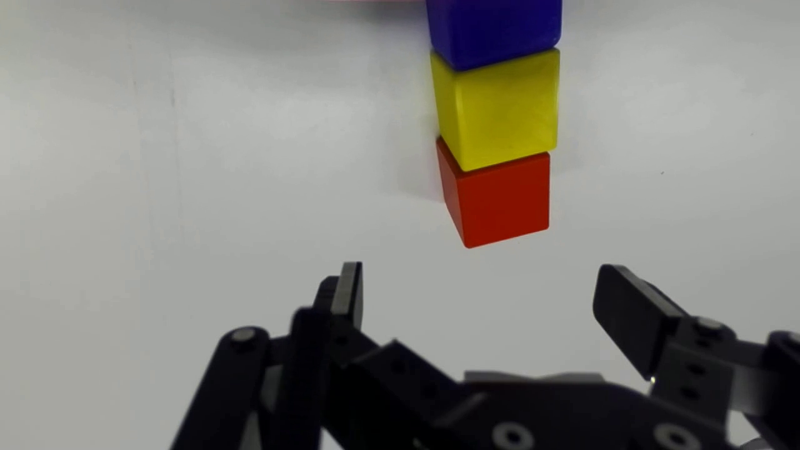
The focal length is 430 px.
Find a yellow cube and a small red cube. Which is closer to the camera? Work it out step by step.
Yellow cube: at (498, 97), depth: about 19.7 cm
Small red cube: at (498, 194), depth: about 22.8 cm
Depths: 19.7 < 22.8
Closer to the camera: yellow cube
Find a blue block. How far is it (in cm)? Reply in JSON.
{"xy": [487, 32], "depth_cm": 18.1}
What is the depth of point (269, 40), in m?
0.215
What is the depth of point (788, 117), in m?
0.287
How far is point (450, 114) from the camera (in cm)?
21.2
